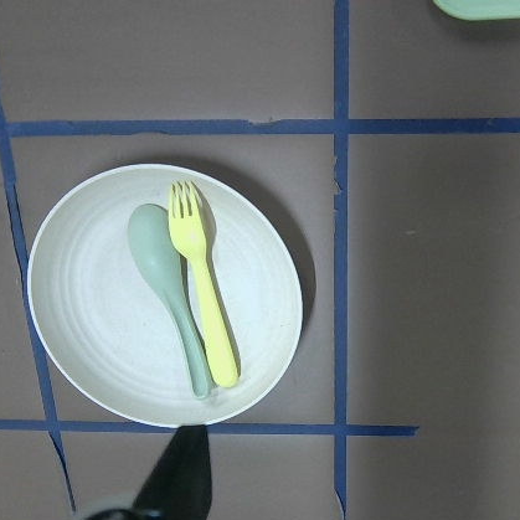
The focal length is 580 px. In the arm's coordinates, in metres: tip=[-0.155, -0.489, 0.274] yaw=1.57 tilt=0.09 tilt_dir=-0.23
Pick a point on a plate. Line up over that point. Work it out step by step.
Plate: at (94, 323)
Going straight down, the gripper lands at: (372, 239)
Error right in the picture ≈ -0.211 m
Error up in the picture ≈ -0.061 m
Picture right, in the arm's axes = (cos(yaw), sin(yaw)) = (cos(1.57), sin(1.57)) = (0.001, 1.000)
Picture up, in the arm's axes = (-sin(yaw), cos(yaw)) = (-1.000, 0.001)
Move = error right × picture right + error up × picture up = -0.211 × (0.001, 1.000) + (-0.061) × (-1.000, 0.001) = (0.061, -0.211) m
Goal = tip + move = (-0.155, -0.489) + (0.061, -0.211) = (-0.094, -0.700) m
Distance to move = √(0.061² + (-0.211)²) = 0.220 m
Lined up already (within 0.02 m)? 0.220 ≥ 0.02, so no
